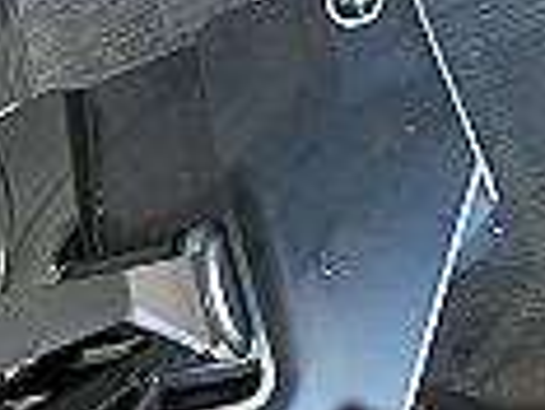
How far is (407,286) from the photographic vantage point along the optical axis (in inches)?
14.86

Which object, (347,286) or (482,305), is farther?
(482,305)

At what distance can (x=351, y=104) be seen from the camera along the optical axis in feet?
1.356

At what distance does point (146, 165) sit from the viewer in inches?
19.26

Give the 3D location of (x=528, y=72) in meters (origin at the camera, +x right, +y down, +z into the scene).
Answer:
(0.377, -0.197, 0.655)

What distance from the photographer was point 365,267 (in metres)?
0.387

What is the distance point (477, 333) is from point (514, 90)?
14.52 inches

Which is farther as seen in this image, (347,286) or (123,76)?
(123,76)

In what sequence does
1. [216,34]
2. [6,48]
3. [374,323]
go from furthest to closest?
[6,48] → [216,34] → [374,323]

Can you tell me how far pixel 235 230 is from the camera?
40.6 centimetres

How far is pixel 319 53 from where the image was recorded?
1.408 ft

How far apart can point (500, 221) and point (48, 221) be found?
63.9cm

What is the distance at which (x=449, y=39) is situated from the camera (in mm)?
674

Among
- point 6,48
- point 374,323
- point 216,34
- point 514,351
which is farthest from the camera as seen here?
point 6,48

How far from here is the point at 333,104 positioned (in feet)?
1.371

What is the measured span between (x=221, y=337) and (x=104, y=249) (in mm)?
216

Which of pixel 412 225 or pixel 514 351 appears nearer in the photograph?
pixel 412 225

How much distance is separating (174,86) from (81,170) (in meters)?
0.159

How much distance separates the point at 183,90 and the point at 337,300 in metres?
0.312

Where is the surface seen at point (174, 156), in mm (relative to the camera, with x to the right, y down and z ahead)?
(-119, -59, 482)

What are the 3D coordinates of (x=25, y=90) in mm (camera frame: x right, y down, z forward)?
(-525, -244, 809)

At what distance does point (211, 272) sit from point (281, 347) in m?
0.112

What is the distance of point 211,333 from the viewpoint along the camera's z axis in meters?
0.332
